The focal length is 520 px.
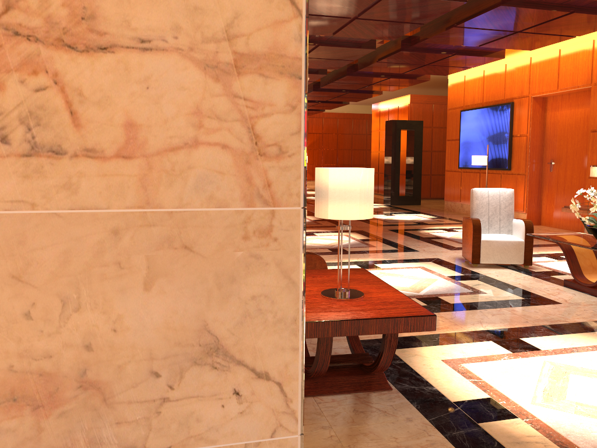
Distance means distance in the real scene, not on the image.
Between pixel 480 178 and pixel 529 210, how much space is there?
5.83 ft

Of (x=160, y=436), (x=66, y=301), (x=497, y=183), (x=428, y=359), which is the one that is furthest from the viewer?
(x=497, y=183)

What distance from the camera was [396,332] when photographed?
2.59m

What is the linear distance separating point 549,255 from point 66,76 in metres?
7.49

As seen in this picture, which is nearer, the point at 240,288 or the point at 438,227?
the point at 240,288

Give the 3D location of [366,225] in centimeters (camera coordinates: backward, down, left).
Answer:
(-1048, 45, -138)

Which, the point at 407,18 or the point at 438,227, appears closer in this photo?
the point at 407,18

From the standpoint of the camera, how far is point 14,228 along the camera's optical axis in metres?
1.14

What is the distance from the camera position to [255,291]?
129 cm

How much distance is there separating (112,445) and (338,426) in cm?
156

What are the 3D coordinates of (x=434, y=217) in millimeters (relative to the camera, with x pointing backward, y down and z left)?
(-12011, 338, -3151)

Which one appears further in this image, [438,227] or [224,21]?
[438,227]

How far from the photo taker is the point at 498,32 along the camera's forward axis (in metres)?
7.88

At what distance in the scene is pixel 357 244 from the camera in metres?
8.13

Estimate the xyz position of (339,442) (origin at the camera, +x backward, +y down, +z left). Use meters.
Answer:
(-2.41, 1.12, -0.19)

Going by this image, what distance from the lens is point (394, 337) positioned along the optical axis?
2756 mm

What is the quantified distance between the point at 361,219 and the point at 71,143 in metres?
1.88

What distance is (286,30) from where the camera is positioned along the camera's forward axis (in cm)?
125

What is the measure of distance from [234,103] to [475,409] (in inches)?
90.2

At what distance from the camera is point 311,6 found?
6636 millimetres

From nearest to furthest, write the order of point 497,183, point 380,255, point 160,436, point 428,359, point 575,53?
point 160,436 → point 428,359 → point 380,255 → point 575,53 → point 497,183

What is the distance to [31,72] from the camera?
1.12 metres

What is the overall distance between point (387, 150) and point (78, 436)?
48.0 feet
